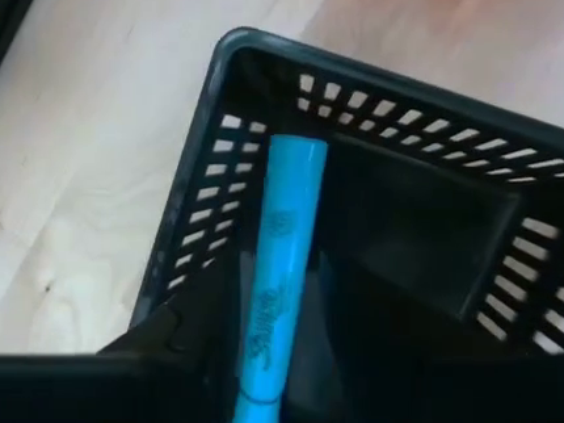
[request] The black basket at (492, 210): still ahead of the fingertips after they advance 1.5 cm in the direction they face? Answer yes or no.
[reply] Yes
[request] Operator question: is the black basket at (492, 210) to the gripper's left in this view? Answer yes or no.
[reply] No
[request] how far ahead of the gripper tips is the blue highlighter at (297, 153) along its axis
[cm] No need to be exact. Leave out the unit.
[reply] 2
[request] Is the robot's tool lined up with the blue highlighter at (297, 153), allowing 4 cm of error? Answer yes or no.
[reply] Yes
